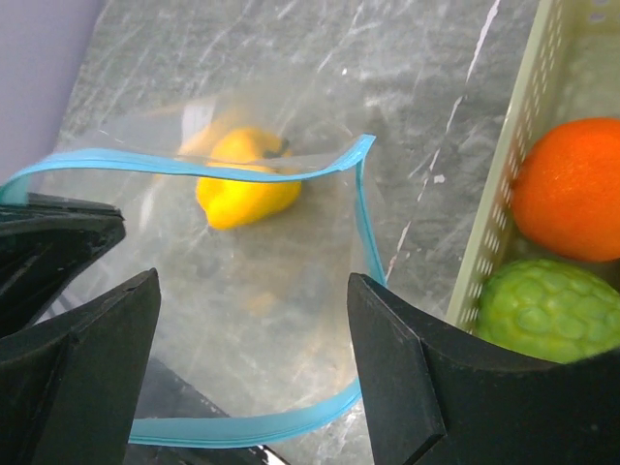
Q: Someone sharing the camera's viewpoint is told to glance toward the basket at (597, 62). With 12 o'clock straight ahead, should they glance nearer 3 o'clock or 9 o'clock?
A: 3 o'clock
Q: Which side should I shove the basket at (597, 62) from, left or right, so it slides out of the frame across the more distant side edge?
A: right
